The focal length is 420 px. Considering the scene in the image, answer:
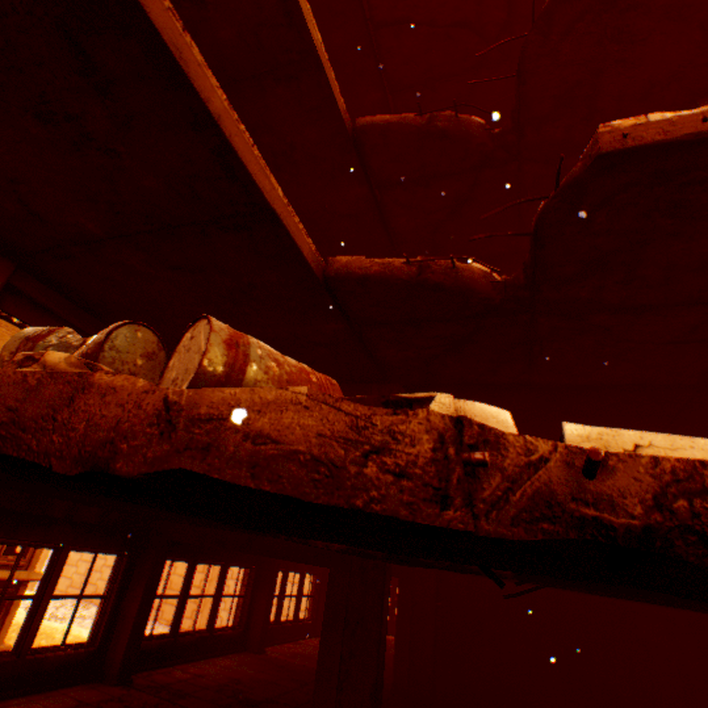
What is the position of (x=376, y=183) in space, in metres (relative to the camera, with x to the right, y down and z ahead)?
(0.40, -3.21, 7.69)

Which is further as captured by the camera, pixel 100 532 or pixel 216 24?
pixel 100 532

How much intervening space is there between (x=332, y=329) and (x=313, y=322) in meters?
0.34

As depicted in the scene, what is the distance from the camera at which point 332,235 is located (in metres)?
9.13

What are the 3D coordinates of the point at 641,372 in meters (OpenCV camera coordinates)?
(4.48, 0.26, 6.86)

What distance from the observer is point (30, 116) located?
370 centimetres

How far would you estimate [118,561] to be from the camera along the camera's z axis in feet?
27.0

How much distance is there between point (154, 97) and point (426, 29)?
6.81 metres

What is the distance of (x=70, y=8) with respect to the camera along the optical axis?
283 centimetres

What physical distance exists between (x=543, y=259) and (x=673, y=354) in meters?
2.93

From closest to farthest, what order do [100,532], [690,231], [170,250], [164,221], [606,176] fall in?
[606,176], [690,231], [164,221], [170,250], [100,532]

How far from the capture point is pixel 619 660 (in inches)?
375

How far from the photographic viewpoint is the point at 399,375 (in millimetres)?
8059

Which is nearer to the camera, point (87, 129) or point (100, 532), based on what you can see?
point (87, 129)

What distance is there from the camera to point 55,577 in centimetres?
695

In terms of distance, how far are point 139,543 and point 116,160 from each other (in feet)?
24.9

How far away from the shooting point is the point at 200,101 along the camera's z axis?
3395 millimetres

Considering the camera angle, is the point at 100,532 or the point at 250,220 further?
the point at 100,532

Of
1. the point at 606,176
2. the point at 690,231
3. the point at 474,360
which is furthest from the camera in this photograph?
the point at 474,360

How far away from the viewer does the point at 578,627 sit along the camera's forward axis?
9959mm

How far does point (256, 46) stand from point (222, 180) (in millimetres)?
3045

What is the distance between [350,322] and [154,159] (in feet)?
11.7

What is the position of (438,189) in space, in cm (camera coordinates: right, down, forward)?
(154, -308, 773)
